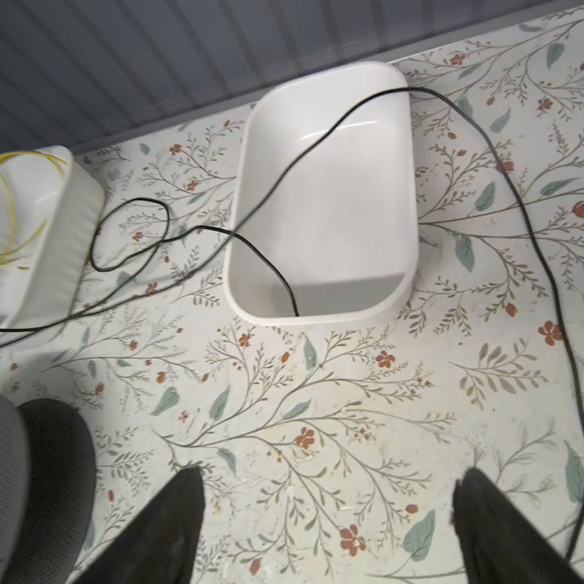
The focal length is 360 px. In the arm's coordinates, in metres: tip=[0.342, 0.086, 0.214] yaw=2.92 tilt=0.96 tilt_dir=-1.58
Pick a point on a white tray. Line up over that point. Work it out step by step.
White tray: pixel (333, 228)
Going straight down, the gripper lands at: (407, 478)
Offset right in the image ≈ -0.051 m
Offset up in the image ≈ 0.212 m
Image right, in the arm's axes = (cos(yaw), sin(yaw)) = (cos(2.92), sin(2.92)) = (-0.976, 0.220)
Image up, in the arm's axes = (-sin(yaw), cos(yaw)) = (-0.220, -0.976)
Move = offset right × image right + offset up × image up = -0.051 × (-0.976, 0.220) + 0.212 × (-0.220, -0.976) = (0.003, -0.218) m
Goal = tip + move = (0.342, 0.086) + (0.003, -0.218) = (0.345, -0.132) m
Length of the move = √(0.003² + (-0.218)²) = 0.218 m
Already lined up (within 0.02 m)? 0.218 ≥ 0.02, so no
